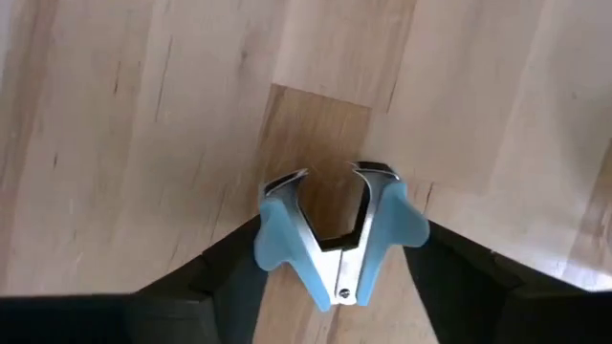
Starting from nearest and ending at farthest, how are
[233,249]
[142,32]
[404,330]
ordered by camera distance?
[233,249], [142,32], [404,330]

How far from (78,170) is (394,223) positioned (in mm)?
111

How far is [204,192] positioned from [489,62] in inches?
4.64

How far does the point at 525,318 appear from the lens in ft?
0.176

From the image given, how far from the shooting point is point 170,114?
0.361 feet

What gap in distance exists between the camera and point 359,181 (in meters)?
0.118

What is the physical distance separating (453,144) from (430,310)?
63 mm

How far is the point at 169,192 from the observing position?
114 mm

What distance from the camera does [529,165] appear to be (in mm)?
122

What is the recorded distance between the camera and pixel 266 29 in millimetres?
109

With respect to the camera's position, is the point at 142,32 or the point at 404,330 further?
the point at 404,330

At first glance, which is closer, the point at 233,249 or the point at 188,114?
the point at 233,249

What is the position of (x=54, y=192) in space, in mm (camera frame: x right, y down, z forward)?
(-93, 7, 110)

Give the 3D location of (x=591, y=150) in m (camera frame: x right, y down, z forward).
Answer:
(0.113, -0.009, 0.123)

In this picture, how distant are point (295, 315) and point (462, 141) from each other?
95 millimetres

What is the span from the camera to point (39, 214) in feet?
0.364

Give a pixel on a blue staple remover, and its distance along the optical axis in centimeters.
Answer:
(338, 243), 10.5 centimeters

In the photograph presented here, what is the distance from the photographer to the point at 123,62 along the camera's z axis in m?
0.107
